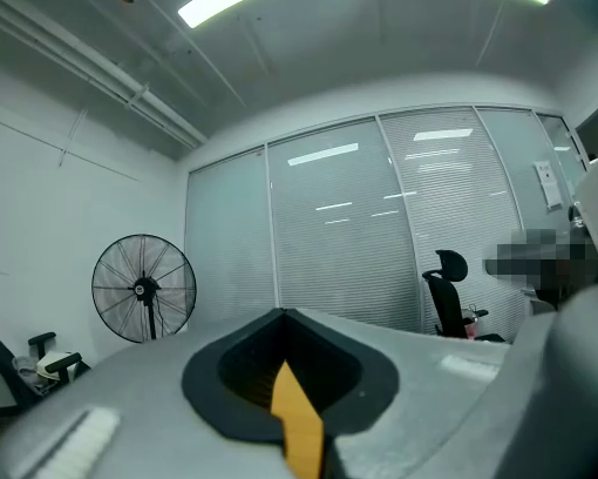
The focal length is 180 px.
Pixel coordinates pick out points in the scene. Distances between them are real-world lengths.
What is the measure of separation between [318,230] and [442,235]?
93.0 centimetres

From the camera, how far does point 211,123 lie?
1751mm

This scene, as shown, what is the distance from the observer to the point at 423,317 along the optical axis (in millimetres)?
1100

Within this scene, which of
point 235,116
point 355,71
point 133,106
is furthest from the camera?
point 235,116

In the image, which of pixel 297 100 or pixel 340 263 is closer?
pixel 340 263

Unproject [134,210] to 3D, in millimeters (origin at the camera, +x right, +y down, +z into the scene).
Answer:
(-1576, -245, 1280)

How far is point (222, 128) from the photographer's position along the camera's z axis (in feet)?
5.56

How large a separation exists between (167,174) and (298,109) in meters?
1.66

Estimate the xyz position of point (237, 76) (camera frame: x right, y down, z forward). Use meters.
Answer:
(-0.726, -2.002, 1.586)

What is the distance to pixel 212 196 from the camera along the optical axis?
1.65 m

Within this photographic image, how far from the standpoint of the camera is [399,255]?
47.12 inches

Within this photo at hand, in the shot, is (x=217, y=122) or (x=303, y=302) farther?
(x=217, y=122)

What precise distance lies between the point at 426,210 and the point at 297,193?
1004 millimetres

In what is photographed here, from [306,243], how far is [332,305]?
503 millimetres

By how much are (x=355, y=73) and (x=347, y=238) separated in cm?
169.8

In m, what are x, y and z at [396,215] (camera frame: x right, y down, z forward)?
(0.719, -0.165, 1.219)

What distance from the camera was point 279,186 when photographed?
57.71 inches

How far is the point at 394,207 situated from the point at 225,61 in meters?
2.38

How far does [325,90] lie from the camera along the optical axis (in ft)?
4.65

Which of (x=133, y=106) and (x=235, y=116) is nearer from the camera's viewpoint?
(x=133, y=106)

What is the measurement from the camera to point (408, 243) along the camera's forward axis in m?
1.19

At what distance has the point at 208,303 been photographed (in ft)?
5.08

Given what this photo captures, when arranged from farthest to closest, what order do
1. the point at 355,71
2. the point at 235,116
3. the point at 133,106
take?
1. the point at 235,116
2. the point at 355,71
3. the point at 133,106
